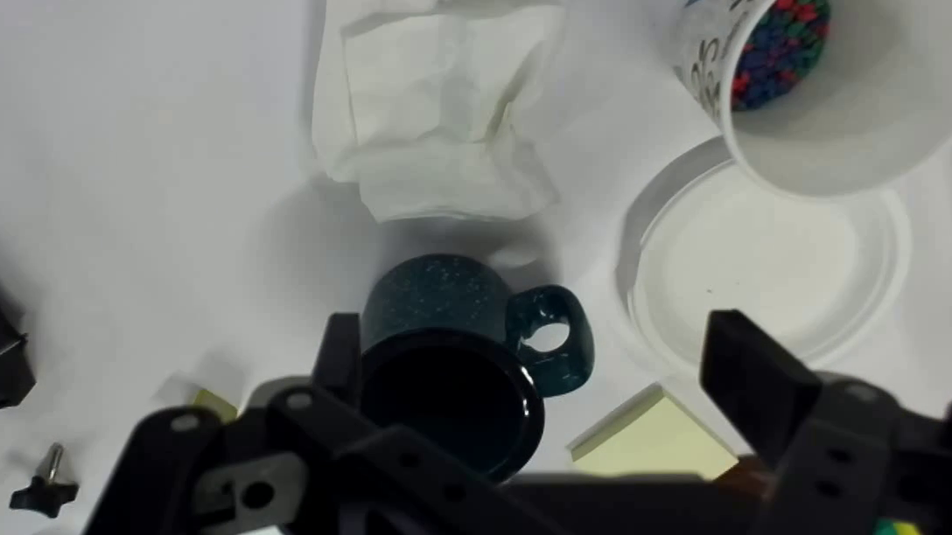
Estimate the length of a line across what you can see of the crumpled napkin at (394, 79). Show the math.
Physical size: about 11.2 cm
Endpoints: (314, 76), (534, 86)
Apparent size = sqrt((534 - 314)^2 + (86 - 76)^2) = 220 px
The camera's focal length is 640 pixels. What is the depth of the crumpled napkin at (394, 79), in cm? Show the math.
Distance = focal length * physical size / apparent size = 640 * 11.2 / 220 = 32.6 cm
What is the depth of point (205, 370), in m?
0.418
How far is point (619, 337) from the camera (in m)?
0.393
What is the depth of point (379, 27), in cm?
31.4
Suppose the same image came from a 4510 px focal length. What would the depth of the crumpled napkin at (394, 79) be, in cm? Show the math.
Distance = focal length * physical size / apparent size = 4510 * 11.2 / 220 = 229.6 cm
